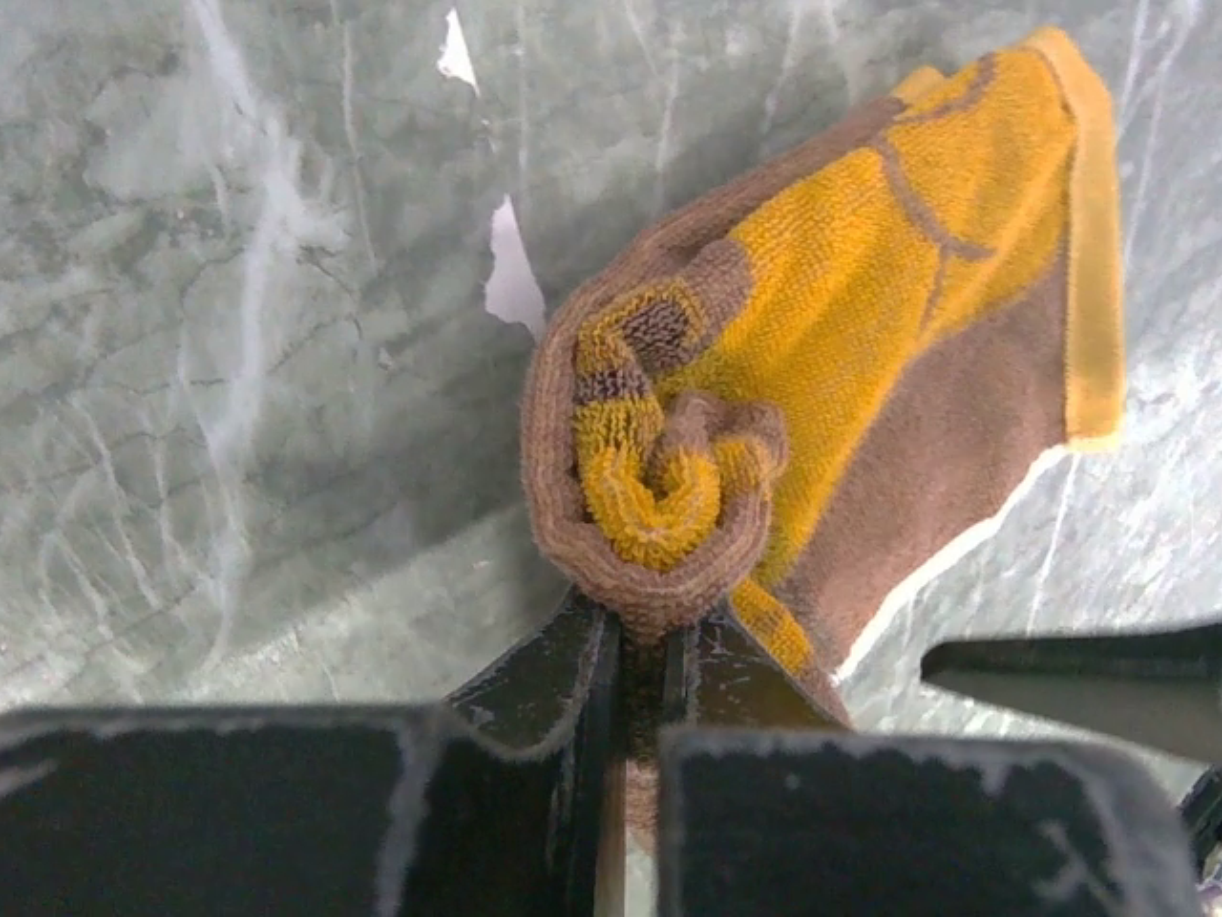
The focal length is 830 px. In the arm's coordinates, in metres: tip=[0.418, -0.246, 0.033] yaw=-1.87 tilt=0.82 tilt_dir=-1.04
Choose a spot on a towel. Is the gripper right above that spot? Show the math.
Towel: at (825, 362)
Going straight down, the gripper lands at: (586, 511)
Error right in the picture ≈ 0.044 m
Error up in the picture ≈ 0.031 m
Picture right, in the arm's axes = (cos(yaw), sin(yaw)) = (cos(-1.87), sin(-1.87)) = (-0.295, -0.956)
Picture up, in the arm's axes = (-sin(yaw), cos(yaw)) = (0.956, -0.295)
Move = error right × picture right + error up × picture up = 0.044 × (-0.295, -0.956) + 0.031 × (0.956, -0.295) = (0.017, -0.051) m
New position = tip + move = (0.418, -0.246) + (0.017, -0.051) = (0.435, -0.297) m
Length of the move = √(0.017² + (-0.051)²) = 0.054 m
Lined up (within 0.02 m)? 0.054 ≥ 0.02, so no
